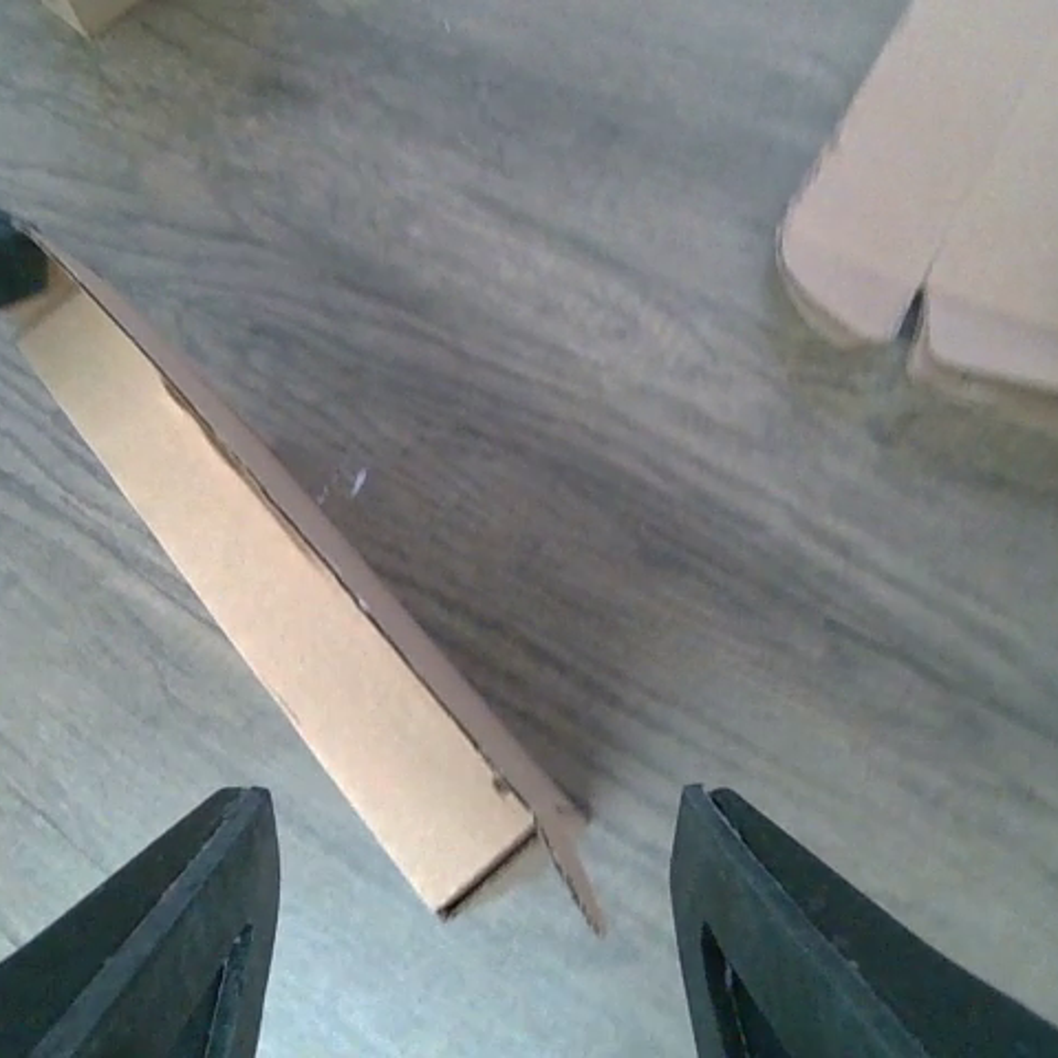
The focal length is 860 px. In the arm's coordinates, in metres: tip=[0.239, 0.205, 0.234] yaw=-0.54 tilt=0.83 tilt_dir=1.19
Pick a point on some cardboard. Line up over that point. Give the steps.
Cardboard: at (428, 765)
Going straight down, the gripper lands at: (579, 859)
Gap right in the image ≈ -0.023 m
Gap up in the image ≈ 0.018 m
Image right, in the arm's axes = (cos(yaw), sin(yaw)) = (cos(-0.54), sin(-0.54)) = (0.858, -0.514)
Image up, in the arm's axes = (-sin(yaw), cos(yaw)) = (0.514, 0.858)
Move = gap right · image right + gap up · image up = -0.023 · (0.858, -0.514) + 0.018 · (0.514, 0.858) = (-0.010, 0.027) m
Goal = tip + move = (0.239, 0.205) + (-0.010, 0.027) = (0.229, 0.232) m
Length of the move = √((-0.010)² + 0.027²) = 0.029 m
Lined up to begin with (within 0.02 m)? 0.029 ≥ 0.02, so no
